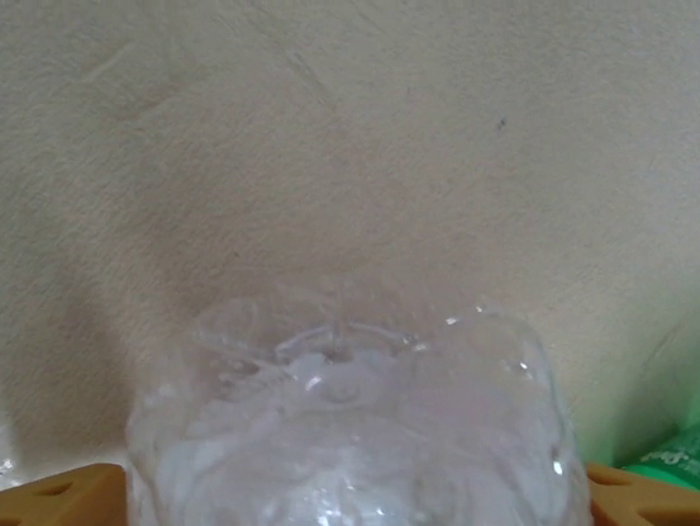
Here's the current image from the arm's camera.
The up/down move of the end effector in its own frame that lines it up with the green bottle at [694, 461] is 2.4 centimeters down.
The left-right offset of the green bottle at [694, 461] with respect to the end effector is 10.0 centimeters right.
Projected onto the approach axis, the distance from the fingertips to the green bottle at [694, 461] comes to 3.0 centimeters.
